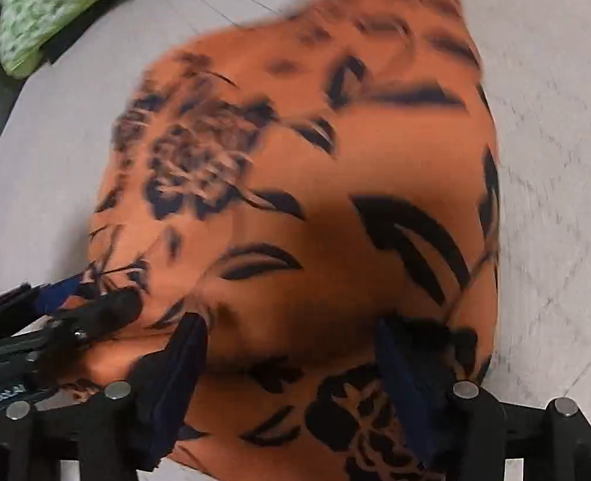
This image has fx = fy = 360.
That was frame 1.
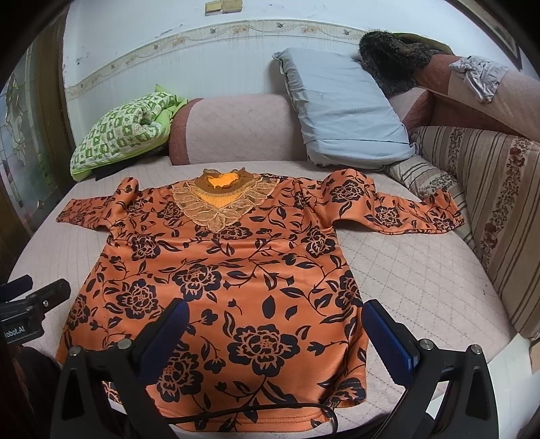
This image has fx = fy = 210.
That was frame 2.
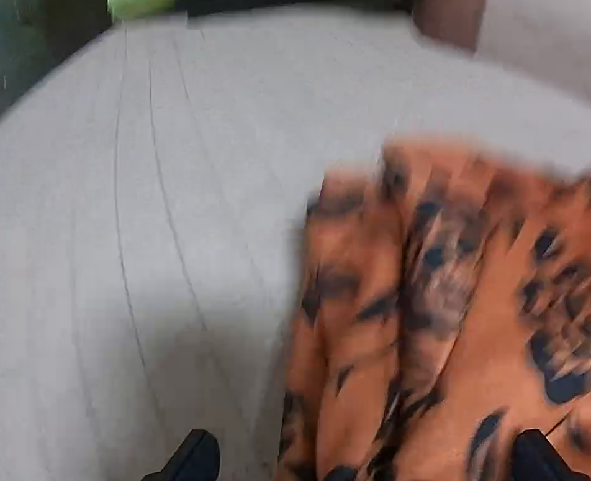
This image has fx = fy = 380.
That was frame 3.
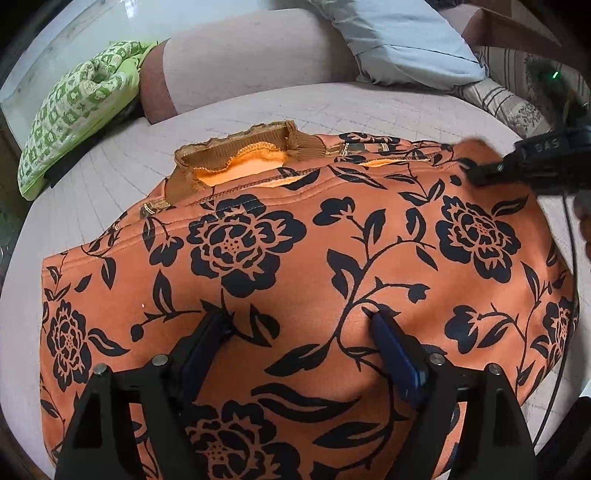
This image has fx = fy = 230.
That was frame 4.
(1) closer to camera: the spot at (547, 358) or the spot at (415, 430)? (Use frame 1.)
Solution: the spot at (415, 430)
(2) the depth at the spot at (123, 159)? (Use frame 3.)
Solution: approx. 29 centimetres
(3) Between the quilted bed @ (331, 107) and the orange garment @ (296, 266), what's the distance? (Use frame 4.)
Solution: approx. 30 centimetres
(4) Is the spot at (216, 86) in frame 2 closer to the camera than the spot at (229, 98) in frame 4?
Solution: no
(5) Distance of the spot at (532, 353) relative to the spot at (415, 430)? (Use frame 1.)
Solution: approx. 9 centimetres
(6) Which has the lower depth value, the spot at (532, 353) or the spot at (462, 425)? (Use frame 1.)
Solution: the spot at (462, 425)
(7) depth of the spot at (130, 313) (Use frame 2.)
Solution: approx. 23 centimetres
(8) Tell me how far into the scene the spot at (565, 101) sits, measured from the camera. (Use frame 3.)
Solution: approx. 37 centimetres
